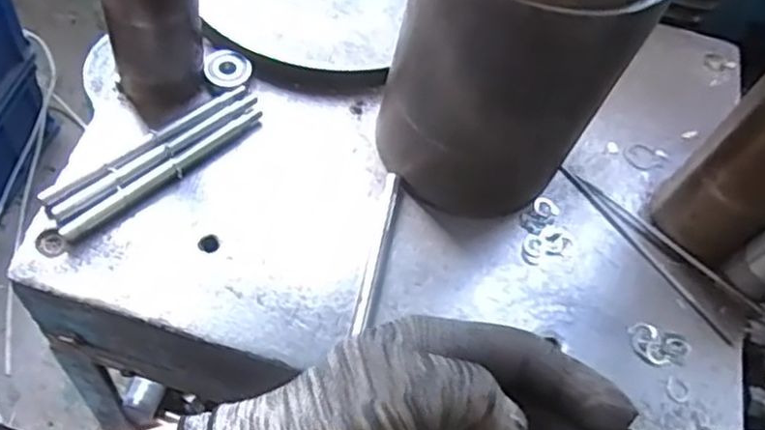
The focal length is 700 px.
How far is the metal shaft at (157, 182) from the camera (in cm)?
48.5
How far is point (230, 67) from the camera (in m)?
0.52
